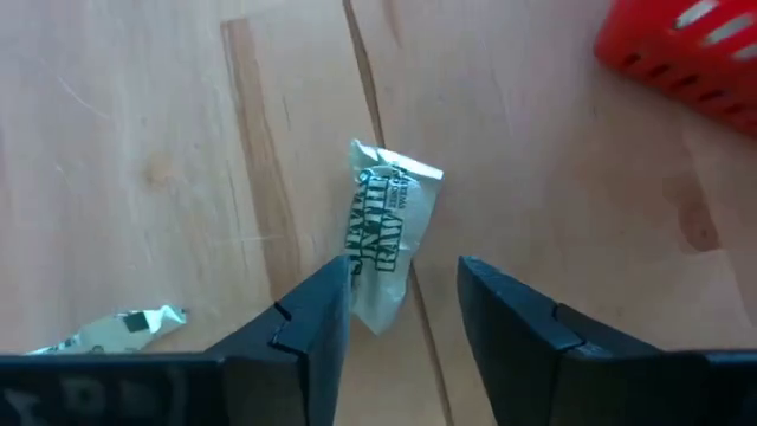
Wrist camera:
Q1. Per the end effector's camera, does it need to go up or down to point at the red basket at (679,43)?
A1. Camera frame says up.

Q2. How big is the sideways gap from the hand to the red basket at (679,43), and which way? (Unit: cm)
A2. Should be 5.9 centimetres right.

